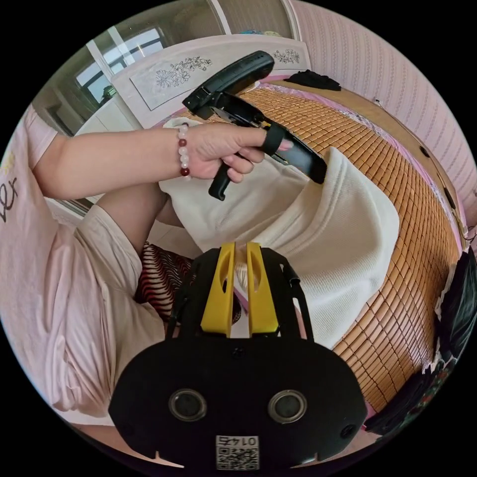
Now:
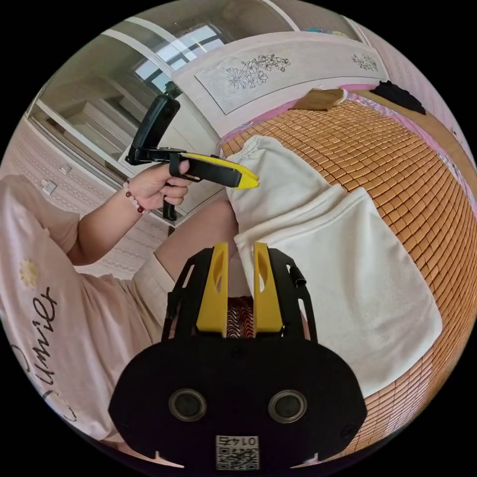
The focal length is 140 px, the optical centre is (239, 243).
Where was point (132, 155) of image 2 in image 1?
moved
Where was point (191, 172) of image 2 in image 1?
moved
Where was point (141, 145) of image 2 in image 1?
moved
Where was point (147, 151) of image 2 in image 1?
moved
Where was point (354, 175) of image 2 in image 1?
hidden
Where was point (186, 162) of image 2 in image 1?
moved
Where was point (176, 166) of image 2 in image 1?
moved
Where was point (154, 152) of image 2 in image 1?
moved
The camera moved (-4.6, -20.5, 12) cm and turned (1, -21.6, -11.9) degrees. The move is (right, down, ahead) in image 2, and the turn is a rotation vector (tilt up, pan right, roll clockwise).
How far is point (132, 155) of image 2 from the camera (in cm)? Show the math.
Match in image 1: it moved, so can't triangulate
Estimated depth ≈ 15.3 cm
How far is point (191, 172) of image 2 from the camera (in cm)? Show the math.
Match in image 1: it moved, so can't triangulate
Estimated depth ≈ 17.0 cm
